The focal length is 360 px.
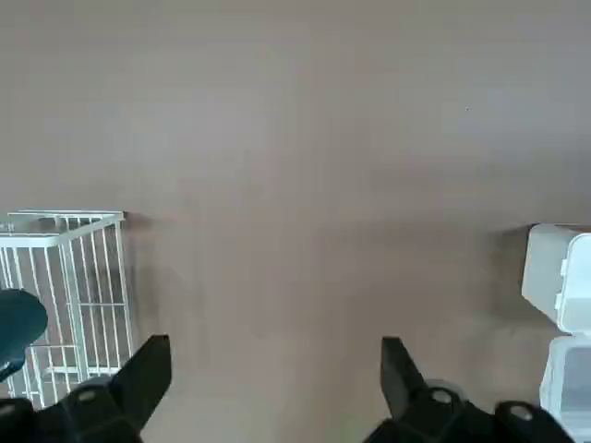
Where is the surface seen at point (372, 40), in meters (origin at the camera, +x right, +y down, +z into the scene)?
(0.114, -0.281, 0.535)

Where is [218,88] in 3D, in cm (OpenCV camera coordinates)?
(-12.2, -21.6, 55.5)

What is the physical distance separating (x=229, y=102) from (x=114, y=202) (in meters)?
0.256

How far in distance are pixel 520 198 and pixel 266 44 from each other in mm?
473

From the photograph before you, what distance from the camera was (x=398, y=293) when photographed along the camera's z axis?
2.035ft

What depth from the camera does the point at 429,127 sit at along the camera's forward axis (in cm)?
56.1

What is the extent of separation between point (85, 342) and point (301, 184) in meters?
0.494

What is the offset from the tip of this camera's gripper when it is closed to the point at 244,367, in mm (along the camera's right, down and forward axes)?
(-89, 210, 503)

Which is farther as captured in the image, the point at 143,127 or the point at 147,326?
the point at 147,326

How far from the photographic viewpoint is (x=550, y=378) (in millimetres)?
535

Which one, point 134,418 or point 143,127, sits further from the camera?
point 143,127

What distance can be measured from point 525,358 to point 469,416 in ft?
2.255

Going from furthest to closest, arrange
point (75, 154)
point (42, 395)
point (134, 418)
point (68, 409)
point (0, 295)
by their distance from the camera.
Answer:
point (42, 395) → point (75, 154) → point (0, 295) → point (134, 418) → point (68, 409)

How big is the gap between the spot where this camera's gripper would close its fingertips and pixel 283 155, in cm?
45.0

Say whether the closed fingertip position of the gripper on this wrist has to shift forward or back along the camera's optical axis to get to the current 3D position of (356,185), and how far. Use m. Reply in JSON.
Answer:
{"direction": "forward", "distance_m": 0.426}

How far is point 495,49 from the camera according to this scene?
53.4cm

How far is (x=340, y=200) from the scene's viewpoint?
0.588 m

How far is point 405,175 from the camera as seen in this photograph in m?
0.577

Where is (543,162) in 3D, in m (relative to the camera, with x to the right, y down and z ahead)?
(0.394, -0.102, 0.568)

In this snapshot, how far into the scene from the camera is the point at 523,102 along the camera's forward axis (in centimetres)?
54.9

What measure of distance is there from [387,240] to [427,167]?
134 millimetres

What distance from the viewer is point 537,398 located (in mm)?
657

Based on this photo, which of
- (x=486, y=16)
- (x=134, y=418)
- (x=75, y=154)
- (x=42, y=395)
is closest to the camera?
(x=134, y=418)

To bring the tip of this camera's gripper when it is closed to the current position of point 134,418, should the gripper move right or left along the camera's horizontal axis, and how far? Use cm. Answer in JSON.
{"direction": "left", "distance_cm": 4.4}

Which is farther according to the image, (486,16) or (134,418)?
(486,16)

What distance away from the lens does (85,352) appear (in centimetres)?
63.6

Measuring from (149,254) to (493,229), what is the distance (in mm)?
584
